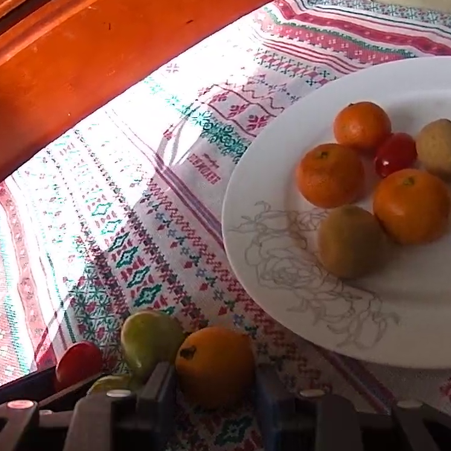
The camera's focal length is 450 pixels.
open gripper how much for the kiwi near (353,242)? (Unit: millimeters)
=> ~28 millimeters
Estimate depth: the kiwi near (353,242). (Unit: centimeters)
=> ~16.3 centimeters
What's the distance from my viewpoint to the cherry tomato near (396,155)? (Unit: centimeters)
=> ~19.0 centimeters
